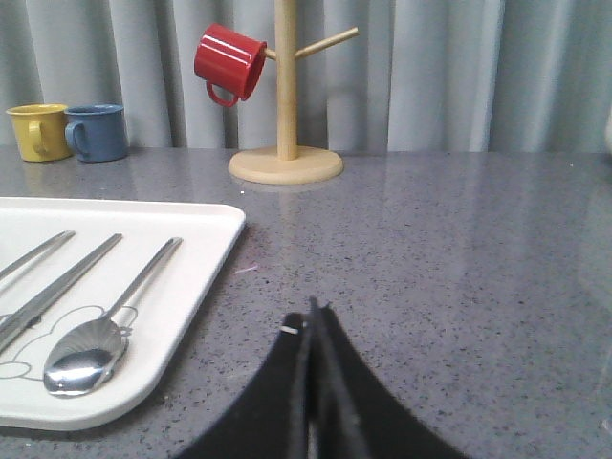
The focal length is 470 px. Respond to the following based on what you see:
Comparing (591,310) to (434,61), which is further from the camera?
(434,61)

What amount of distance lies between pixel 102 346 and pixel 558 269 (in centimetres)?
31.6

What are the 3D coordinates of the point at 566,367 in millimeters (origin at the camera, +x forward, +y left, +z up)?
(253, -140, -79)

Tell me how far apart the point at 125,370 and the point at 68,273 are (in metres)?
0.12

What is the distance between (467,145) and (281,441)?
0.68m

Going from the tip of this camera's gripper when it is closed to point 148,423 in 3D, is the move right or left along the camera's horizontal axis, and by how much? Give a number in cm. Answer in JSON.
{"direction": "left", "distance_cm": 7.5}

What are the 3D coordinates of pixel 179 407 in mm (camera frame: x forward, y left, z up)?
(228, 60, -91)

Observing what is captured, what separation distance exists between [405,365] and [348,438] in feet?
0.66

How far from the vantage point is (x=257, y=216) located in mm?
458

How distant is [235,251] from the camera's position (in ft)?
1.27

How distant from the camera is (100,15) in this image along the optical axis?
2.265 ft

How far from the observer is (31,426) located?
20.7 cm

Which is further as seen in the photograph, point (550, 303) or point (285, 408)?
point (550, 303)

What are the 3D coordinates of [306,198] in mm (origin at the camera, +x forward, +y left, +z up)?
(507, -4, 22)

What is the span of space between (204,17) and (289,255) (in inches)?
17.46

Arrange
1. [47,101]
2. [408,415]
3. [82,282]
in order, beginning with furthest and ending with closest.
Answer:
[47,101] → [82,282] → [408,415]

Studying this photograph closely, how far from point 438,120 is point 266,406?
0.66m

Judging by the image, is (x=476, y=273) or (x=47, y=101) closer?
(x=476, y=273)

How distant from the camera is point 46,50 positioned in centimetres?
69.6

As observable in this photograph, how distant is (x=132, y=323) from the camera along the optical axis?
292mm

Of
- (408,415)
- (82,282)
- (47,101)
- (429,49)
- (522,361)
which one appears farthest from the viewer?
(47,101)

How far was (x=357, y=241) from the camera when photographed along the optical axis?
40.2cm

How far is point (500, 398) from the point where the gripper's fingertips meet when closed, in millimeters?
159

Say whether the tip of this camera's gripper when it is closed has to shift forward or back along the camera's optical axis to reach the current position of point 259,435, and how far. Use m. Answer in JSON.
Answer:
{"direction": "back", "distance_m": 0.051}

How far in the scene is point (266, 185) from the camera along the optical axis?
552 millimetres

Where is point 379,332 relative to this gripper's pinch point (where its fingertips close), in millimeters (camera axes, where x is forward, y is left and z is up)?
(165, -43, -36)

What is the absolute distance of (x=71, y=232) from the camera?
412mm
